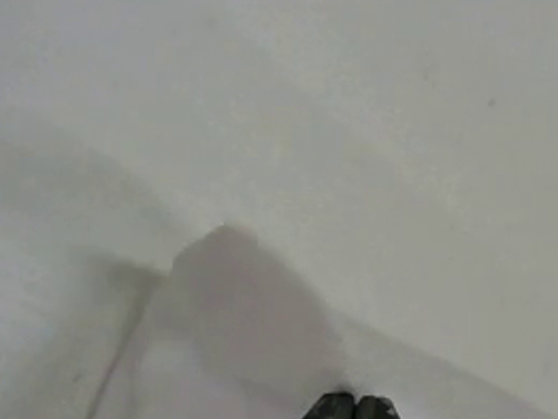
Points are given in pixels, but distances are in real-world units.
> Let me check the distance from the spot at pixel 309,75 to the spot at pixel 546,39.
16.9 centimetres.
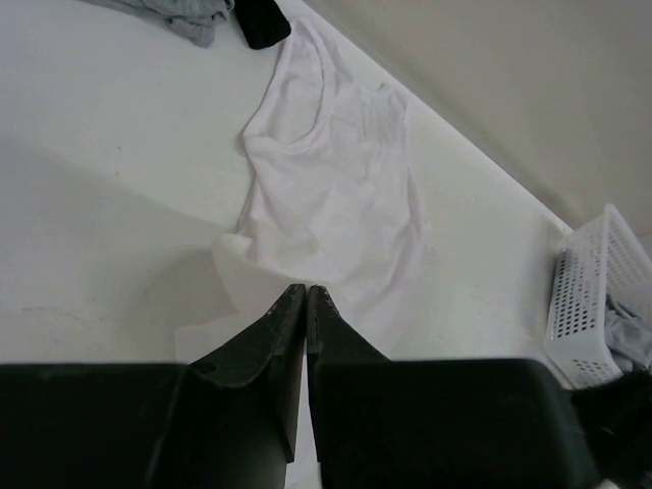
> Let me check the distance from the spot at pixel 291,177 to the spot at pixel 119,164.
17.2 centimetres.
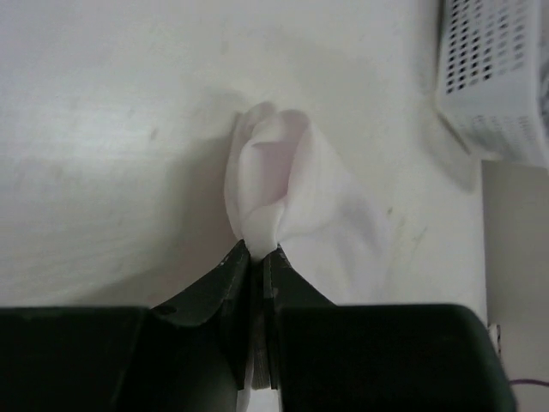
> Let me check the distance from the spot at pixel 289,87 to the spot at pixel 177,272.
13.9 centimetres.
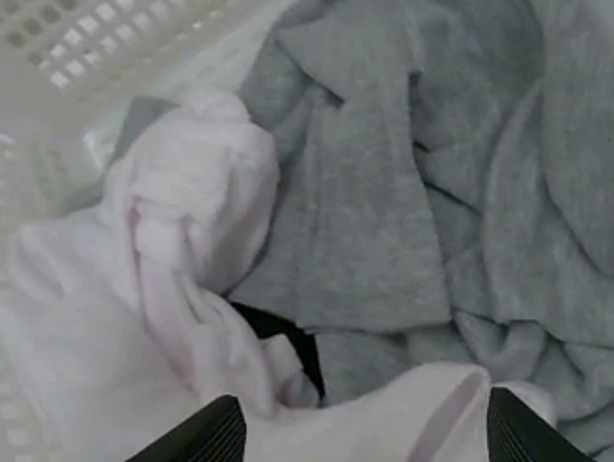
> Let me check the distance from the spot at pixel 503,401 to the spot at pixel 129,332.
18.3 centimetres.
